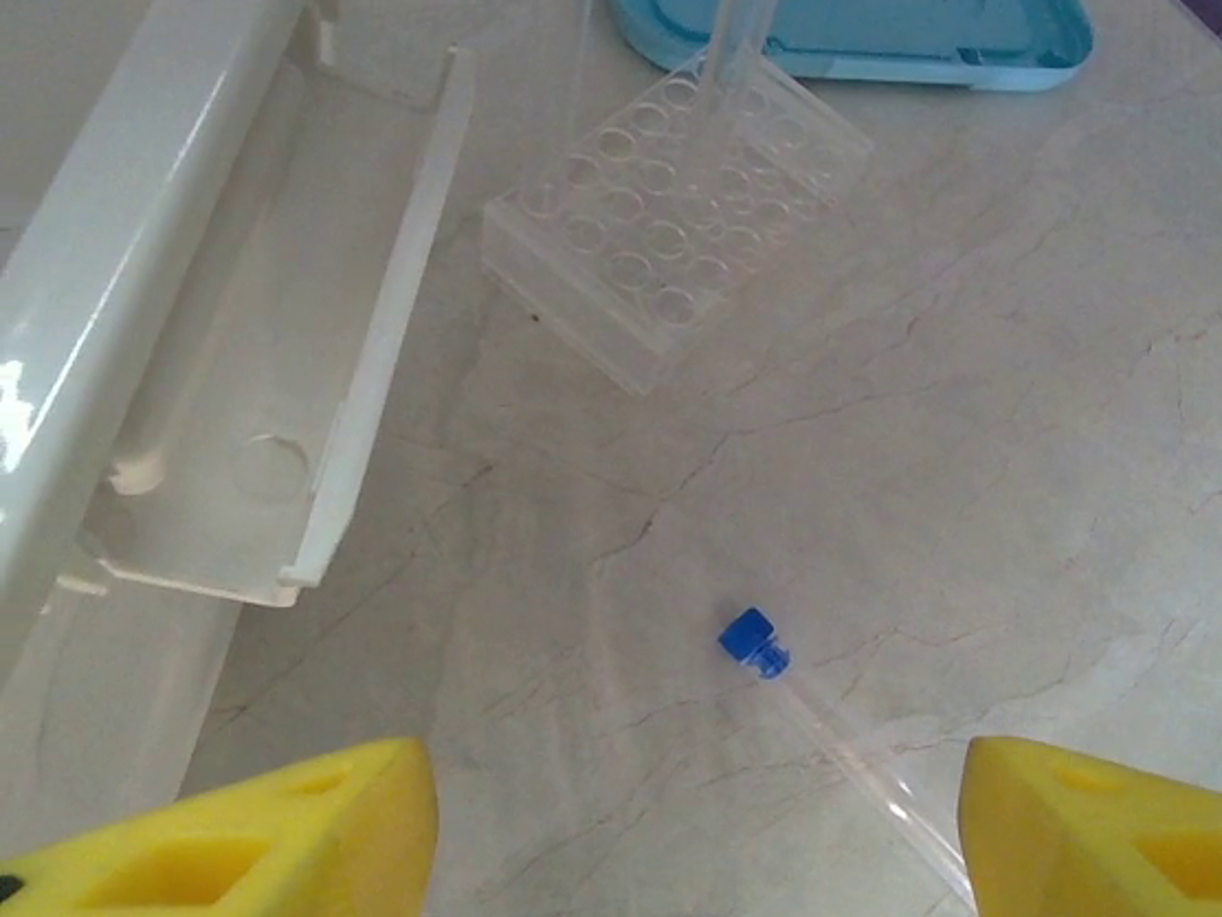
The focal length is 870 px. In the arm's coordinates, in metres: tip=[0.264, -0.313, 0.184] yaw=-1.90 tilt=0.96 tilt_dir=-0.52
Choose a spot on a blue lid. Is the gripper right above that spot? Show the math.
Blue lid: at (998, 20)
Where the gripper would land: (540, 860)
Offset right in the picture ≈ 0.197 m
Offset up in the picture ≈ 0.379 m
Picture right, in the arm's axes = (cos(yaw), sin(yaw)) = (cos(-1.90), sin(-1.90)) = (-0.323, -0.946)
Picture up, in the arm's axes = (-sin(yaw), cos(yaw)) = (0.946, -0.323)
Move = offset right * picture right + offset up * picture up = 0.197 * (-0.323, -0.946) + 0.379 * (0.946, -0.323) = (0.295, -0.309) m
New position = tip + move = (0.264, -0.313) + (0.295, -0.309) = (0.559, -0.622) m
Length of the move = sqrt(0.295^2 + (-0.309)^2) = 0.427 m
Lined up (within 0.02 m)? 0.427 >= 0.02, so no
